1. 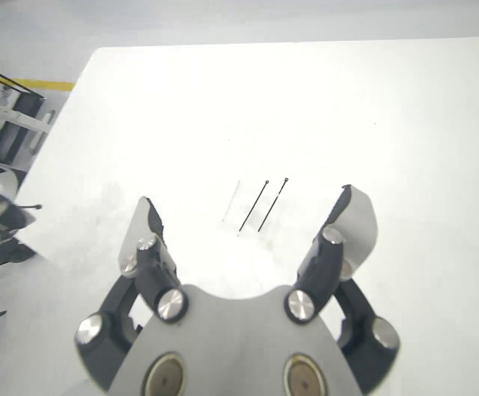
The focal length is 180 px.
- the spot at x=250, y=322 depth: 0.053 meters
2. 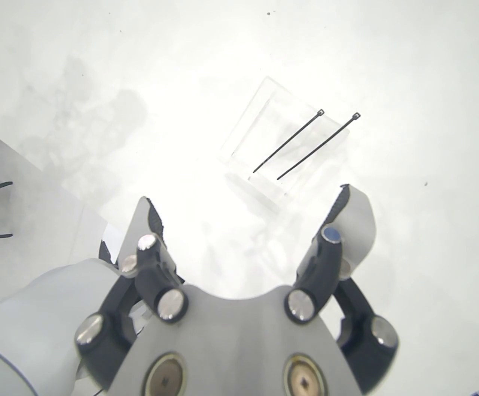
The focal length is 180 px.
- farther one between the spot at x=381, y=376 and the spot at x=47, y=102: The spot at x=47, y=102
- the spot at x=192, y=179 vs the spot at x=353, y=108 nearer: The spot at x=353, y=108
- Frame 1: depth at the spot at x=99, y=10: 1.687 meters
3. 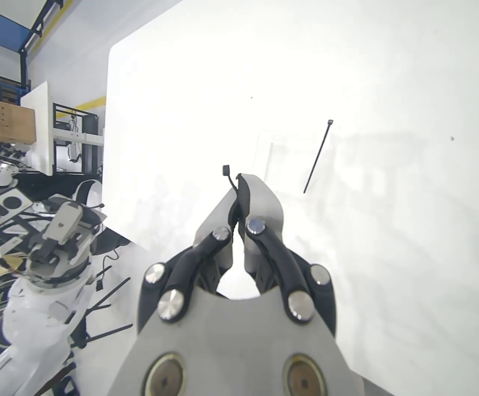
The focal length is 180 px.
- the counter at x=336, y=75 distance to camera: 0.216 meters
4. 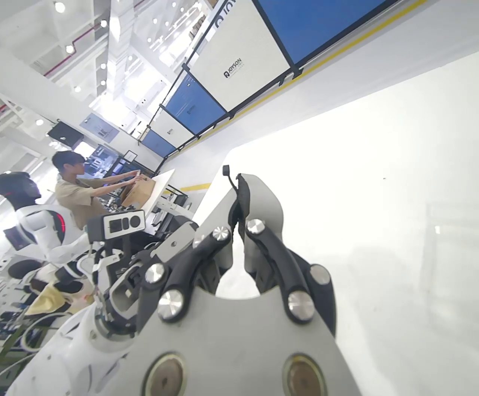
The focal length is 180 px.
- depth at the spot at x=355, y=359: 0.181 meters
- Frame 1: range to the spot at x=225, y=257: 0.277 meters
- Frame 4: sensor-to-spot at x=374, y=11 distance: 1.509 meters
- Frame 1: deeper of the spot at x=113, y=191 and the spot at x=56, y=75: The spot at x=56, y=75
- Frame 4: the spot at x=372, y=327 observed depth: 0.186 meters
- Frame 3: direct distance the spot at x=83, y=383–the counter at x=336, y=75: 5.280 meters
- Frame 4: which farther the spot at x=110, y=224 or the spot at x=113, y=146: The spot at x=113, y=146
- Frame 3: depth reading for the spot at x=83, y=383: 2.852 meters
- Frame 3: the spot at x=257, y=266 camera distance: 0.087 meters
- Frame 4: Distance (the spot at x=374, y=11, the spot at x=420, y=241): 2.334 meters
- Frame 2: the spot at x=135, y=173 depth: 0.257 meters
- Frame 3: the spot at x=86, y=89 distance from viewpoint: 2.032 meters
